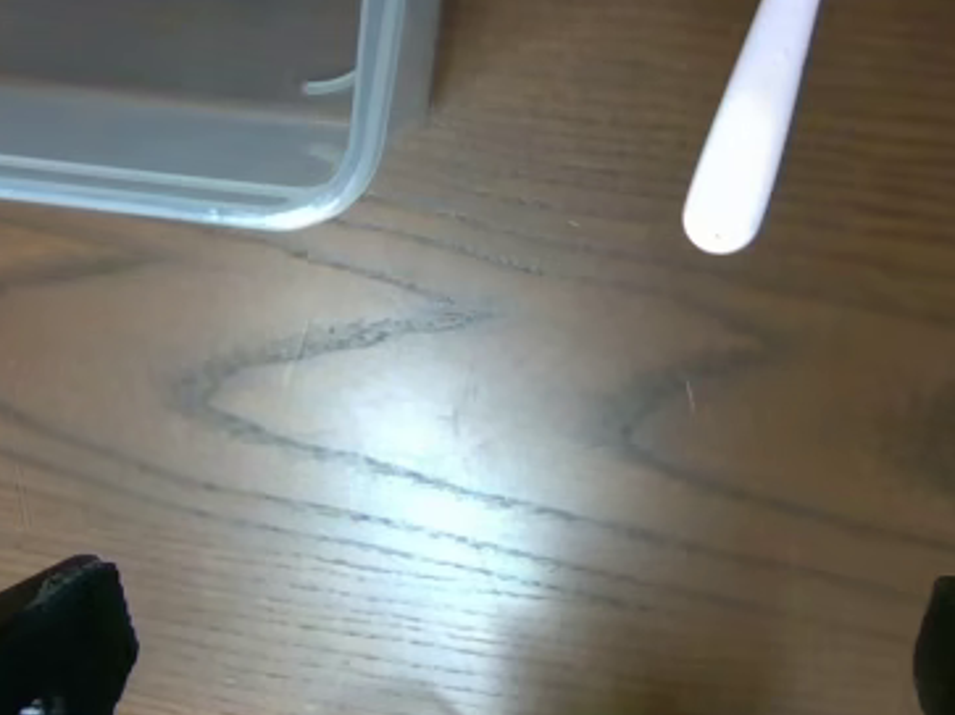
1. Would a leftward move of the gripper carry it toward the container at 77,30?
yes
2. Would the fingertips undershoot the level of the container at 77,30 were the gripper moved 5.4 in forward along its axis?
yes
